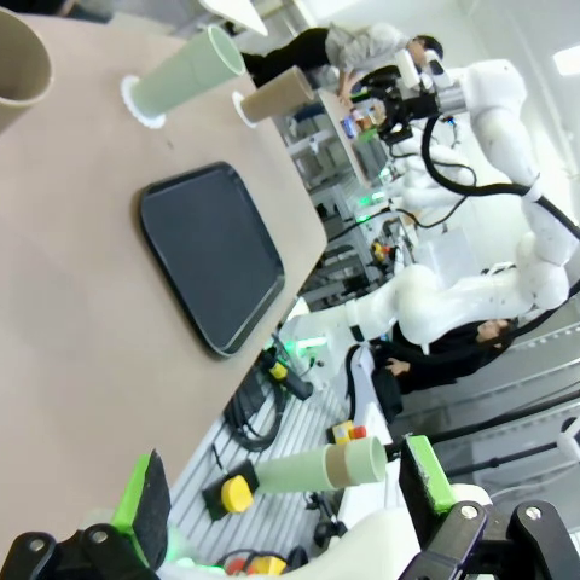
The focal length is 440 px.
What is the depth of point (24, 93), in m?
0.256
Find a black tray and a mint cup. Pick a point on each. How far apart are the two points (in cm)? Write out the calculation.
Black tray: pixel (207, 236), depth ≈ 67.1 cm
Mint cup: pixel (209, 59), depth ≈ 54.6 cm
Offset in the image plane ≈ 23.4 cm
Depth offset = 67.1 - 54.6 = 12.5 cm
Total distance = sqrt(offset in the image plane^2 + depth offset^2) = sqrt(23.4^2 + 12.5^2) = 26.5 cm
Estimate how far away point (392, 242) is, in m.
2.597
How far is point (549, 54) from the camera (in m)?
3.111
